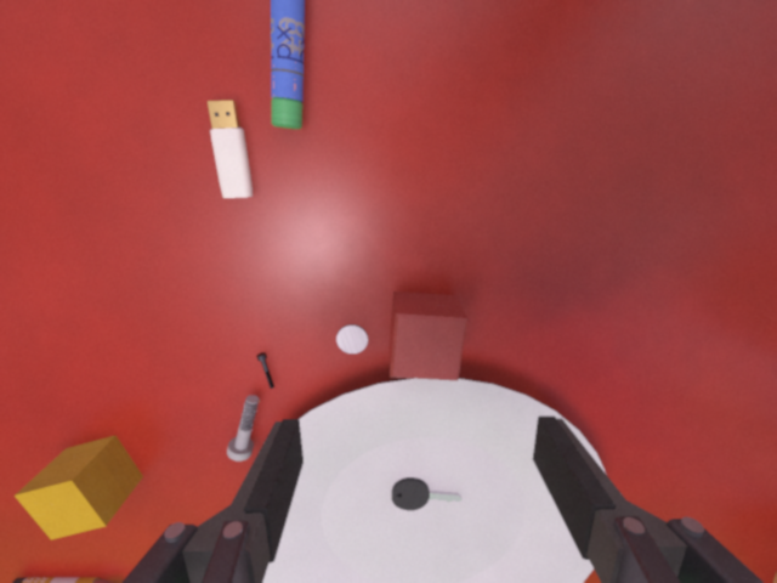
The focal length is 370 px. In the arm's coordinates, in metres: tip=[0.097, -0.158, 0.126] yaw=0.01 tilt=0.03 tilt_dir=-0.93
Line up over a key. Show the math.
Key: at (418, 494)
Going straight down, the gripper lands at: (409, 375)
Gap right in the image ≈ 0.009 m
Gap up in the image ≈ -0.110 m
Image right, in the arm's axes = (cos(yaw), sin(yaw)) = (cos(0.01), sin(0.01)) = (1.000, 0.010)
Image up, in the arm's axes = (-sin(yaw), cos(yaw)) = (-0.010, 1.000)
Move = gap right × image right + gap up × image up = 0.009 × (1.000, 0.010) + (-0.110) × (-0.010, 1.000) = (0.010, -0.110) m
Goal = tip + move = (0.097, -0.158) + (0.010, -0.110) = (0.107, -0.268) m
Distance to move = √(0.010² + (-0.110)²) = 0.110 m
Already lined up (within 0.02 m)? 0.110 ≥ 0.02, so no
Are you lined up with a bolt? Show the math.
Bolt: at (265, 367)
Going straight down, the gripper lands at: (409, 375)
Gap right in the image ≈ -0.083 m
Gap up in the image ≈ -0.012 m, ignoring height (the point only appears above the landing spot because of the viewpoint)
Image right, in the arm's axes = (cos(yaw), sin(yaw)) = (cos(0.01), sin(0.01)) = (1.000, 0.010)
Image up, in the arm's axes = (-sin(yaw), cos(yaw)) = (-0.010, 1.000)
Move = gap right × image right + gap up × image up = -0.083 × (1.000, 0.010) + (-0.012) × (-0.010, 1.000) = (-0.083, -0.013) m
Goal = tip + move = (0.097, -0.158) + (-0.083, -0.013) = (0.014, -0.171) m
Distance to move = √((-0.083)² + (-0.013)²) = 0.084 m
Lined up (within 0.02 m)? 0.084 ≥ 0.02, so no
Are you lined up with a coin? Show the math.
Coin: at (352, 339)
Going straight down, the gripper lands at: (409, 375)
Gap right in the image ≈ -0.031 m
Gap up in the image ≈ 0.004 m
Image right, in the arm's axes = (cos(yaw), sin(yaw)) = (cos(0.01), sin(0.01)) = (1.000, 0.010)
Image up, in the arm's axes = (-sin(yaw), cos(yaw)) = (-0.010, 1.000)
Move = gap right × image right + gap up × image up = -0.031 × (1.000, 0.010) + 0.004 × (-0.010, 1.000) = (-0.031, 0.004) m
Goal = tip + move = (0.097, -0.158) + (-0.031, 0.004) = (0.066, -0.154) m
Distance to move = √((-0.031)² + 0.004²) = 0.031 m
Lined up (within 0.02 m)? 0.031 ≥ 0.02, so no
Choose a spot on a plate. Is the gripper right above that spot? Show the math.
Plate: at (444, 454)
Going straight down, the gripper lands at: (409, 375)
Gap right in the image ≈ 0.026 m
Gap up in the image ≈ -0.080 m
Image right, in the arm's axes = (cos(yaw), sin(yaw)) = (cos(0.01), sin(0.01)) = (1.000, 0.010)
Image up, in the arm's axes = (-sin(yaw), cos(yaw)) = (-0.010, 1.000)
Move = gap right × image right + gap up × image up = 0.026 × (1.000, 0.010) + (-0.080) × (-0.010, 1.000) = (0.027, -0.080) m
Goal = tip + move = (0.097, -0.158) + (0.027, -0.080) = (0.124, -0.238) m
Distance to move = √(0.027² + (-0.080)²) = 0.084 m
Lined up (within 0.02 m)? 0.084 ≥ 0.02, so no
